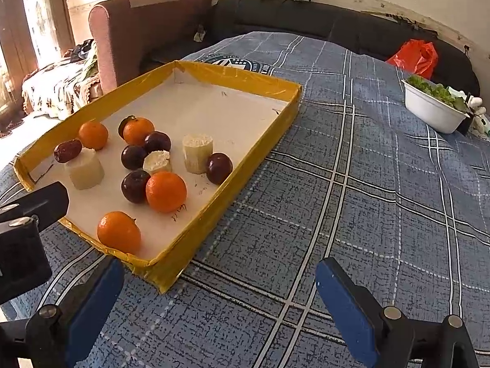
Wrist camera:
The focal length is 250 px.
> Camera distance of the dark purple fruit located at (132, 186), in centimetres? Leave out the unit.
21.0
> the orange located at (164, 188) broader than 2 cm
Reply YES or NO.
YES
